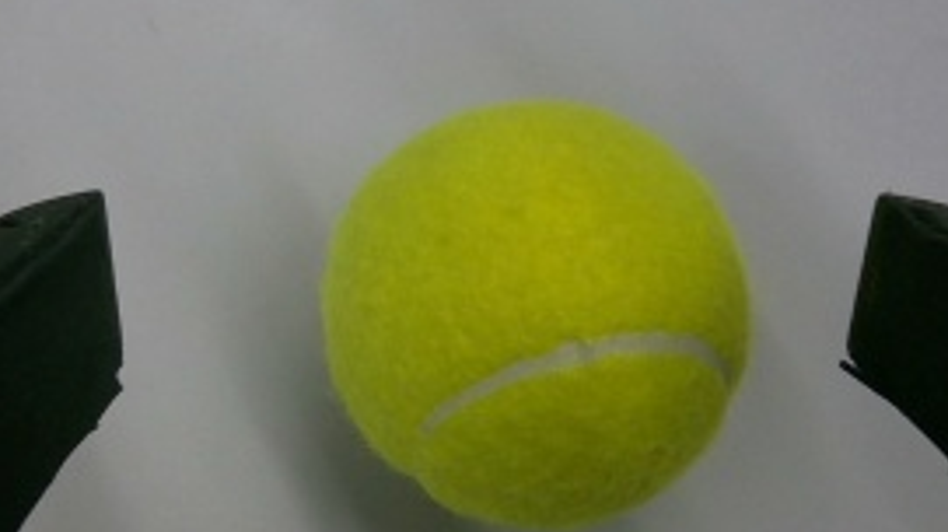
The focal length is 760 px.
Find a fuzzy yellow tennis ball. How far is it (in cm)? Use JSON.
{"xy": [536, 299], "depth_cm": 9.2}
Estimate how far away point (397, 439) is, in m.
0.103
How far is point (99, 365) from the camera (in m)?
0.079
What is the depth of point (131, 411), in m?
0.147
